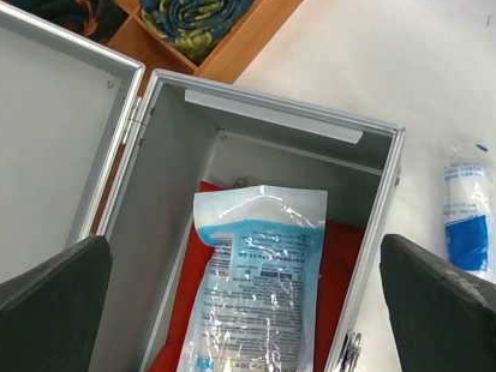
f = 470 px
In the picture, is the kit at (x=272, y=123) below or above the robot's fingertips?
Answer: above
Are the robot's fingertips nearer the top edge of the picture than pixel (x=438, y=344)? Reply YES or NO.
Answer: YES
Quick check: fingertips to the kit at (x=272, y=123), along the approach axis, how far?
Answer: 12.8 cm
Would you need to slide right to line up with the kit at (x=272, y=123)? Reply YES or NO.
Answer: YES
